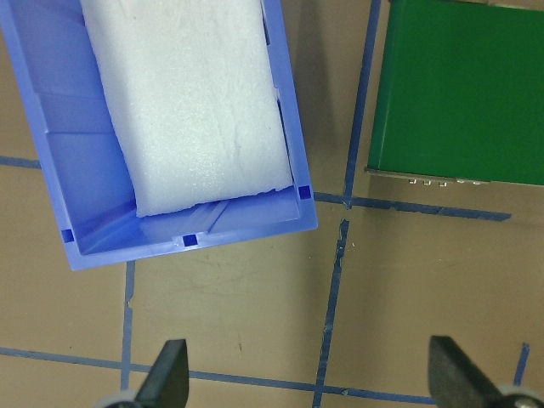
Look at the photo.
Prompt: what correction lines the end effector up with the white foam? horizontal and vertical
A) left: 0.104 meters and up: 0.170 meters B) left: 0.104 meters and down: 0.170 meters C) right: 0.104 meters and up: 0.170 meters D) right: 0.104 meters and down: 0.170 meters
Response: A

Prompt: How much further along its pointing direction must the tool tip go to reach the level of the white foam?
A) 0.249 meters B) 0.137 meters
Response: A

